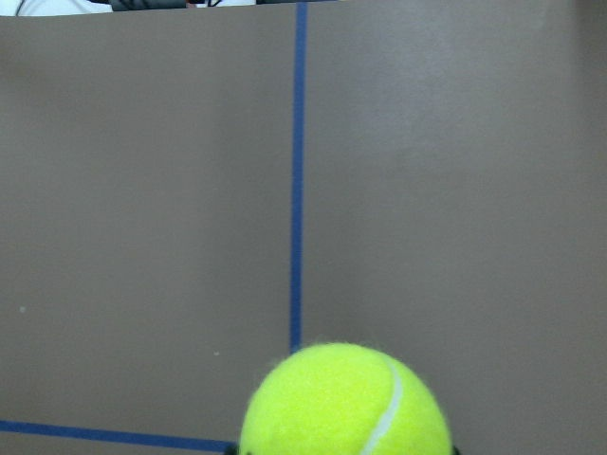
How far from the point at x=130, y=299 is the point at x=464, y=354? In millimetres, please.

298 mm

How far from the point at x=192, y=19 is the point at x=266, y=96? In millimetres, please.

108 mm

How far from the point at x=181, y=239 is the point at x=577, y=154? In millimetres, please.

346 mm

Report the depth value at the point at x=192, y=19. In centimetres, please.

Looks like 41.9 cm.

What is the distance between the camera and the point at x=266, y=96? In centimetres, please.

Maybe 40.2 cm.

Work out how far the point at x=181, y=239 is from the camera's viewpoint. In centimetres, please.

Roughly 40.2 cm from the viewpoint.

